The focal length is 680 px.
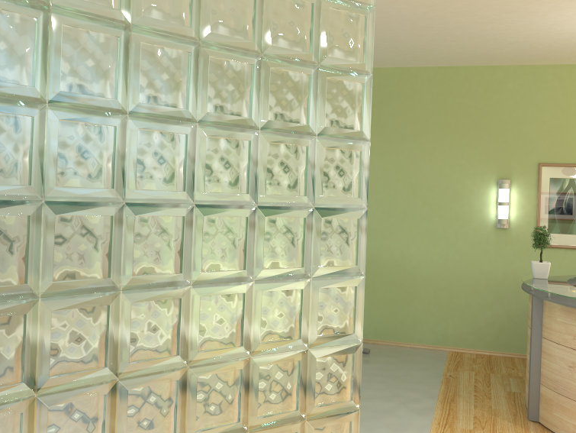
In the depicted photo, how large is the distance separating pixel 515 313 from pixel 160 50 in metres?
7.42

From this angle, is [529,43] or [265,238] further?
[529,43]

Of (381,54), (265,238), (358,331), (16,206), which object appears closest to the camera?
(16,206)

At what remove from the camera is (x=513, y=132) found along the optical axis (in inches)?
320

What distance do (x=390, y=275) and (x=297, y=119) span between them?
6901mm

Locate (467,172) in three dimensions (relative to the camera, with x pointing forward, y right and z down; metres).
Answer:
(8.29, 2.19, -0.53)

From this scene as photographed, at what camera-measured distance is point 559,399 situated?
5.44 meters

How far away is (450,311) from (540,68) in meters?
3.11

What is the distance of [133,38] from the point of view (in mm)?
1523

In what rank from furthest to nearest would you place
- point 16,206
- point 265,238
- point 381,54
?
point 381,54
point 265,238
point 16,206

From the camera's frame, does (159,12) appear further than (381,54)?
No

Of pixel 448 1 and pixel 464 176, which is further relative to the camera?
pixel 464 176

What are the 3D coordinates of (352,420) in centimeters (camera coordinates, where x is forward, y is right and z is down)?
(202, 19, 60)

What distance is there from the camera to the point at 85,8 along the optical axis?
1.43 m

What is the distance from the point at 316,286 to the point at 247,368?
0.30 metres

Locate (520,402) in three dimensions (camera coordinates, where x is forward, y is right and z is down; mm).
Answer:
(6338, 2150, 1718)

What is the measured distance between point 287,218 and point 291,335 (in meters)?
0.33

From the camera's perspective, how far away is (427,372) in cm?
731

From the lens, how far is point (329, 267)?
1.95m

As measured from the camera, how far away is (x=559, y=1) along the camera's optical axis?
5.50m

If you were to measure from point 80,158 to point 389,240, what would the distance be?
7.34 m

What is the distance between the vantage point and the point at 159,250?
1608mm

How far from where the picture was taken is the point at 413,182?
847 cm
